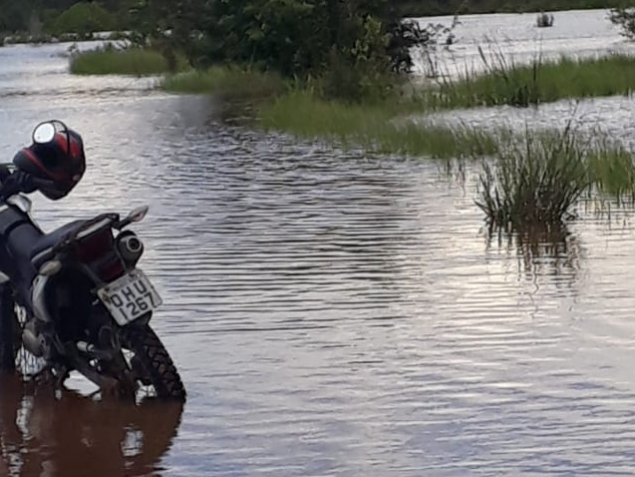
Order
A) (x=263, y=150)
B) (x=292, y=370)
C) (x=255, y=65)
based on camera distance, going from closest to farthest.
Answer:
(x=292, y=370), (x=263, y=150), (x=255, y=65)

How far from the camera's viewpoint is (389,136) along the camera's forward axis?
20.6 metres

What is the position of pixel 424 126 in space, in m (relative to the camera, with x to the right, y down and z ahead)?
(1.32, -1.39, 20.78)

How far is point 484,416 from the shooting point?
22.5 ft

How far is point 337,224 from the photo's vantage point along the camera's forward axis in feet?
43.6

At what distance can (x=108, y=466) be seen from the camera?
659cm

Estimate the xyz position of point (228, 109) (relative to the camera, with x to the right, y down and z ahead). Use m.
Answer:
(-1.70, -2.47, 32.09)

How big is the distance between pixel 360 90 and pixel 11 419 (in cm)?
1966

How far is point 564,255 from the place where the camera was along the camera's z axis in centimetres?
1119

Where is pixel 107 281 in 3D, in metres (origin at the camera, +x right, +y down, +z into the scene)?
(-0.91, 0.19, 7.24)

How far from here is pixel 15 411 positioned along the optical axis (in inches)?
298

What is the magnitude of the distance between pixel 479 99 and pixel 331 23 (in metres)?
7.66

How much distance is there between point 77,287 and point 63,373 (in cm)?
53

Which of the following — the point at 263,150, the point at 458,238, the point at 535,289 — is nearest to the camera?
the point at 535,289

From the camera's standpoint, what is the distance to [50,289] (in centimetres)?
735

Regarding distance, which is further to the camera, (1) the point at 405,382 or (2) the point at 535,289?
(2) the point at 535,289

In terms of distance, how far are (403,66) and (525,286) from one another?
1028 inches

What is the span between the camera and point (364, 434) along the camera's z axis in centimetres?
672

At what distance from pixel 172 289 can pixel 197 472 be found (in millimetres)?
4041

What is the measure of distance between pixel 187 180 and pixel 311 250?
255 inches

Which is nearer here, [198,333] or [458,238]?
[198,333]

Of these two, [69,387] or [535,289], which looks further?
[535,289]

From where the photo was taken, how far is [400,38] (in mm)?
36289
